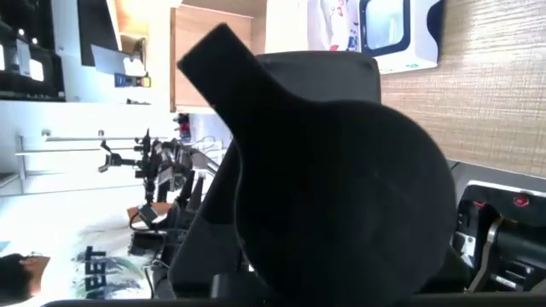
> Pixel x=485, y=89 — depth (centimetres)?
32.0
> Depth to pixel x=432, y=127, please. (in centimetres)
37.5
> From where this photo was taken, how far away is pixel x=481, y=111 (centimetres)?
32.4
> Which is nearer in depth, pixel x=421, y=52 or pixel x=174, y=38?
pixel x=421, y=52
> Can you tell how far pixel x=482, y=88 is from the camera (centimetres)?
32.3
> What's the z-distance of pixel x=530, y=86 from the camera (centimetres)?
28.5
